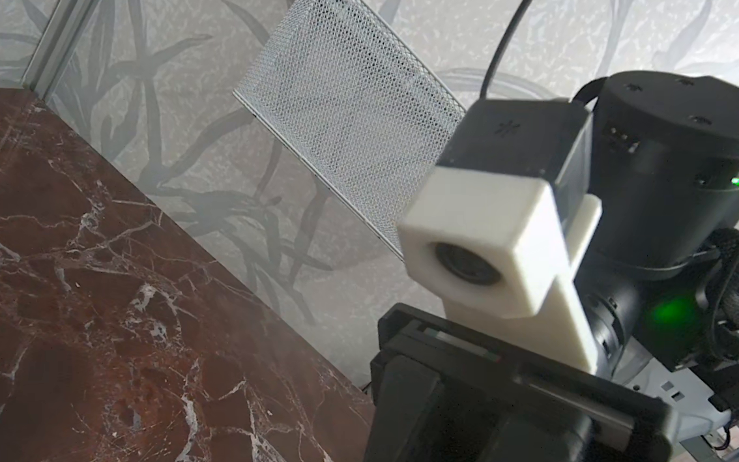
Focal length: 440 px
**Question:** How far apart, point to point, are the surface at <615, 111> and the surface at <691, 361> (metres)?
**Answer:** 0.135 m.

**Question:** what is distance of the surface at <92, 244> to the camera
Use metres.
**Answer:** 0.464 m.

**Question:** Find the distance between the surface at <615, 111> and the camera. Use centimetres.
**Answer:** 18.2 cm.

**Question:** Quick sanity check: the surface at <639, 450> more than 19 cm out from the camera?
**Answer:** No.

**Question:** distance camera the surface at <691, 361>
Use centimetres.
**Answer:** 24.1 cm.

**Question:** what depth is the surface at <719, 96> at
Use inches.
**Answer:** 7.6 in.

